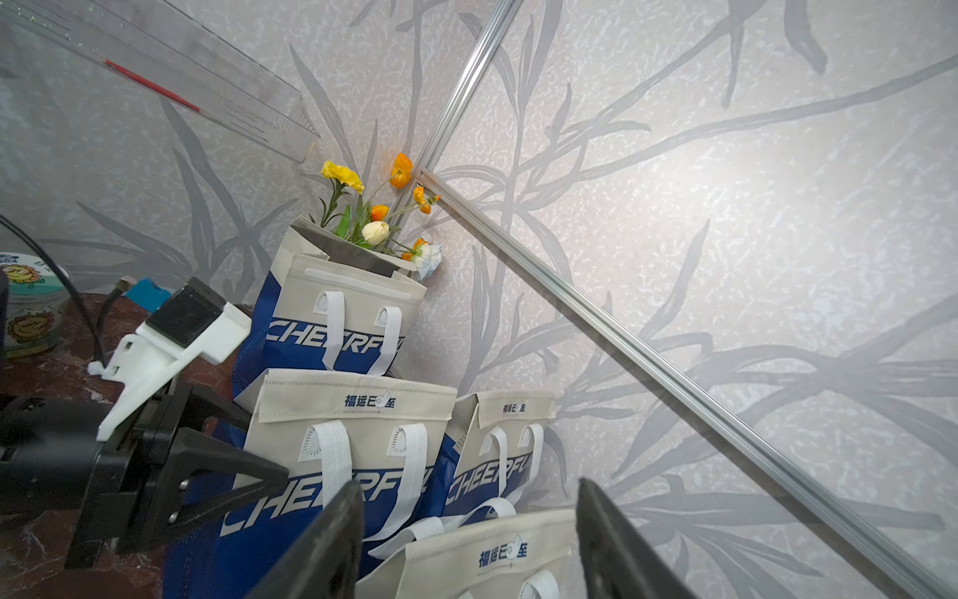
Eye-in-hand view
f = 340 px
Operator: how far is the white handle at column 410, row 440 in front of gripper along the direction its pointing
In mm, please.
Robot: 178 mm
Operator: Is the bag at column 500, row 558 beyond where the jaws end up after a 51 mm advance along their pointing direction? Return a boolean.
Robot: true
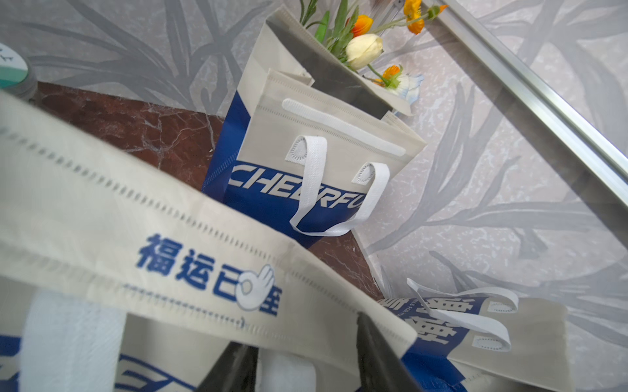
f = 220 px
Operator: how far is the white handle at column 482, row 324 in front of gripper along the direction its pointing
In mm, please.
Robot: 87 mm
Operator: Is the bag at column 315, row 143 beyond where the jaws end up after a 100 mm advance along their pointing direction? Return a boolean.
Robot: true
